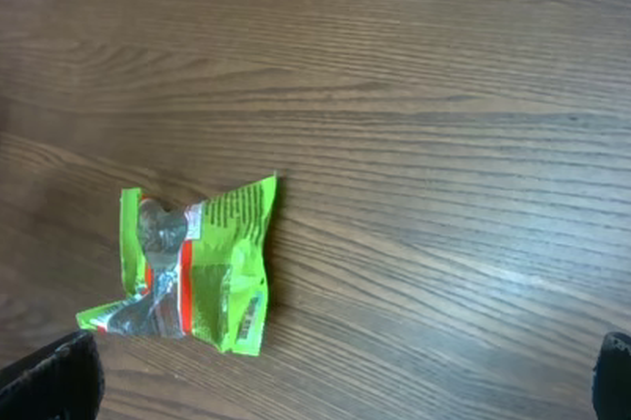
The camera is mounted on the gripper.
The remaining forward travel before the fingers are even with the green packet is 9.4 inches.
